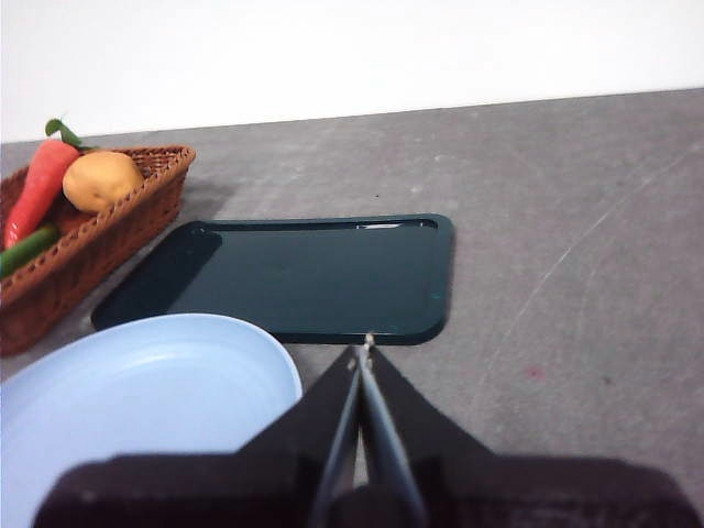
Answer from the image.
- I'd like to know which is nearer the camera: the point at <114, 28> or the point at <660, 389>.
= point at <660, 389>
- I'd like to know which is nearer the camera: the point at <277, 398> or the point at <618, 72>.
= point at <277, 398>
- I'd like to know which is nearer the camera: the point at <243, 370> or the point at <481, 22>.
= point at <243, 370>
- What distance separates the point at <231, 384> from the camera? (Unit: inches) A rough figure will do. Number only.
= 12
